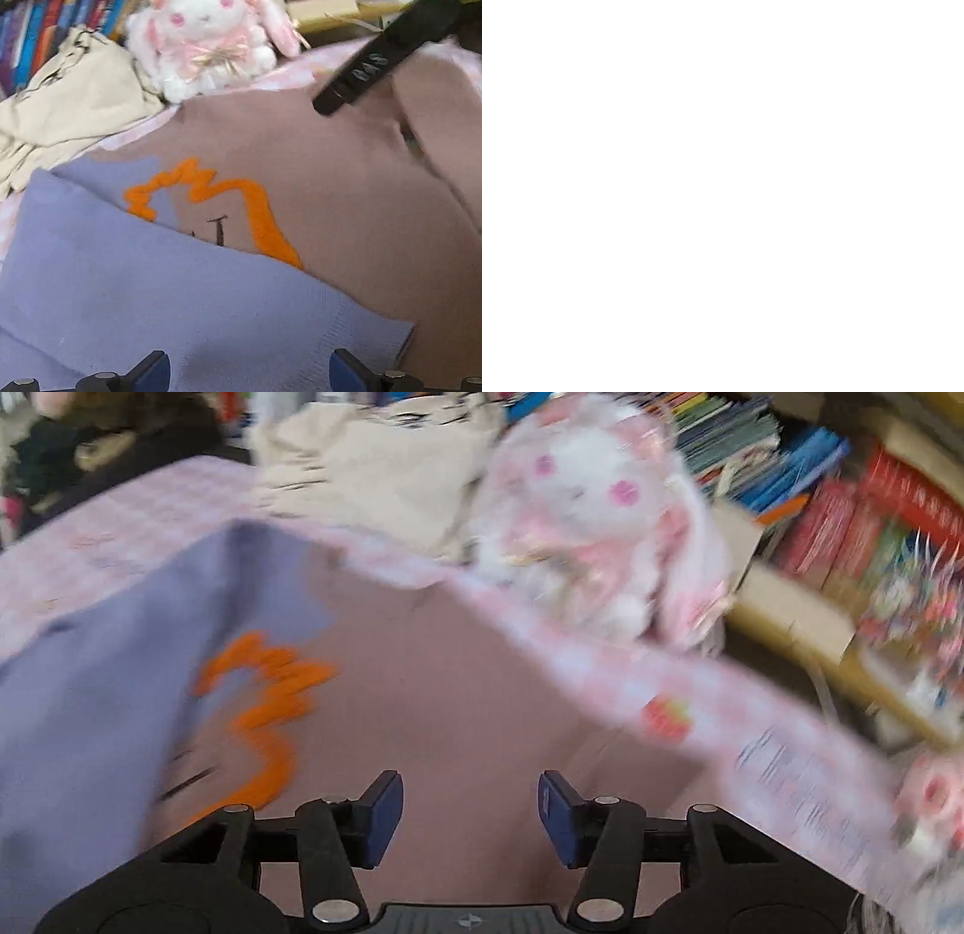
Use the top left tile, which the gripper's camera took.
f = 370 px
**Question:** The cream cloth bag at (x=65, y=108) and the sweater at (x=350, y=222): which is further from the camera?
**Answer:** cream cloth bag

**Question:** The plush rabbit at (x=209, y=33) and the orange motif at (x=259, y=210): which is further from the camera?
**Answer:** plush rabbit

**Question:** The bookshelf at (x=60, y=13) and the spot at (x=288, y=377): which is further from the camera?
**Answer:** bookshelf at (x=60, y=13)

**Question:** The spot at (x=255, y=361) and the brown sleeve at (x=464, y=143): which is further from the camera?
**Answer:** brown sleeve at (x=464, y=143)

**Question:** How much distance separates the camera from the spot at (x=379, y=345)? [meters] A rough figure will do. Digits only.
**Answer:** 0.16

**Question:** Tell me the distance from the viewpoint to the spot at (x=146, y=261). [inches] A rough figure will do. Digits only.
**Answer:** 10

